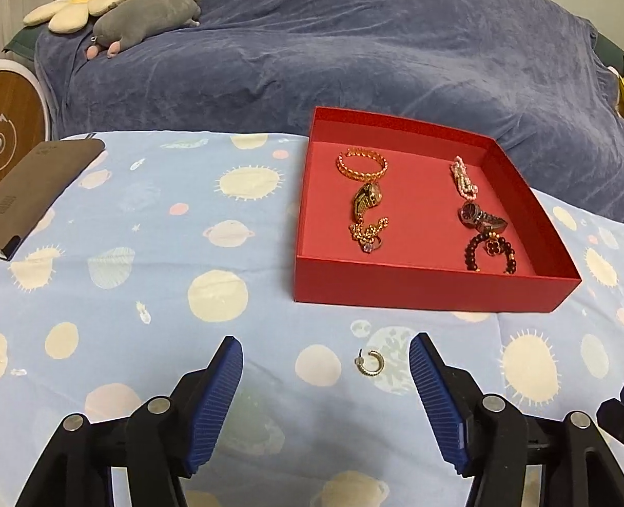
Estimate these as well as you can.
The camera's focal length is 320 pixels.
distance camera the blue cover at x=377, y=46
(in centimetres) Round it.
The depth is 79 cm.
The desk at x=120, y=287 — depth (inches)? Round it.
Its depth is about 9 in.
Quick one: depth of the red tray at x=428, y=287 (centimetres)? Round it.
Roughly 21 cm from the viewpoint.
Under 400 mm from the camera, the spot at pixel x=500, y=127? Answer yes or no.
No.
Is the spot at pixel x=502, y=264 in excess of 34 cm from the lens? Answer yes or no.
No.
